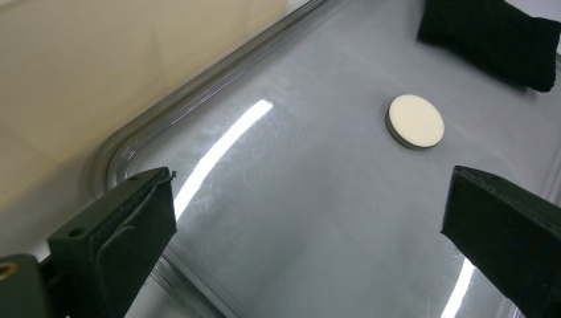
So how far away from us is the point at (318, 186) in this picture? 14.6 cm
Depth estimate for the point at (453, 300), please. 13.8 cm
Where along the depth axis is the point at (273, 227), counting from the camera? 13.3 cm
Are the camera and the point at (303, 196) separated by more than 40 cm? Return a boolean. False
